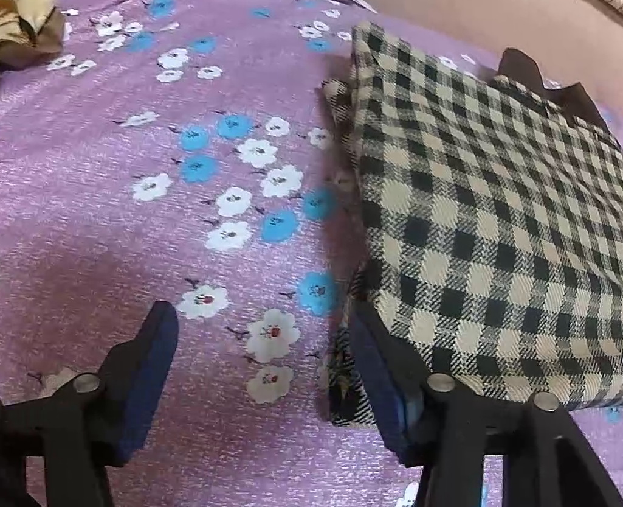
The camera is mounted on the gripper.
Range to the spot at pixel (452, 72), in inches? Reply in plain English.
The spot at pixel (452, 72) has a depth from the camera of 10.6 inches.

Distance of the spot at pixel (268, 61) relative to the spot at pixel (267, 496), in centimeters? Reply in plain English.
Measured point to point, the spot at pixel (267, 496) and the spot at pixel (268, 61) are 29.4 centimeters apart.

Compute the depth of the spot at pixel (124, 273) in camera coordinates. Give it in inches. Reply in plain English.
From where the picture was taken, the spot at pixel (124, 273) is about 6.3 inches away.

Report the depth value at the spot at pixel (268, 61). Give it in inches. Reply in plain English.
The spot at pixel (268, 61) lies at roughly 10.8 inches from the camera.

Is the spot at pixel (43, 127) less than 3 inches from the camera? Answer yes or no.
no

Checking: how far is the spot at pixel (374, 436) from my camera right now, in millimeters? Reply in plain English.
The depth of the spot at pixel (374, 436) is 152 millimeters.

